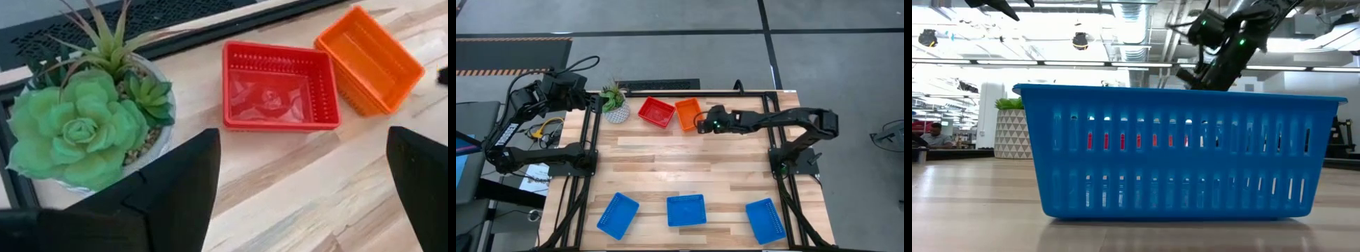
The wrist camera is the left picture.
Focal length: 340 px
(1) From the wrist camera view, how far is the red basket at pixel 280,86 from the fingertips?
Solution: 40cm
